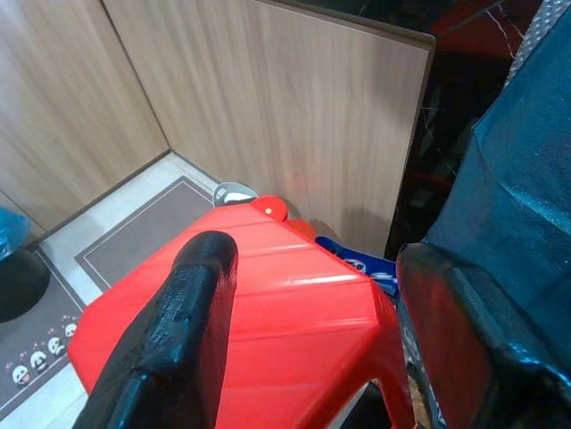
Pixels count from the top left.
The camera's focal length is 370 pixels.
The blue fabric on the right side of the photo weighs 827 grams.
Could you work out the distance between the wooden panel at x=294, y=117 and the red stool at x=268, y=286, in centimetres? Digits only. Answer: 40.7
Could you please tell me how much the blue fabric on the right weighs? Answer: The blue fabric weighs 827 grams.
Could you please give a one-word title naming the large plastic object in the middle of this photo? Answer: Stool
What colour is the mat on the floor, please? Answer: The mat on the floor is grey.
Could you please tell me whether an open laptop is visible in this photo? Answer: No, there isn't.
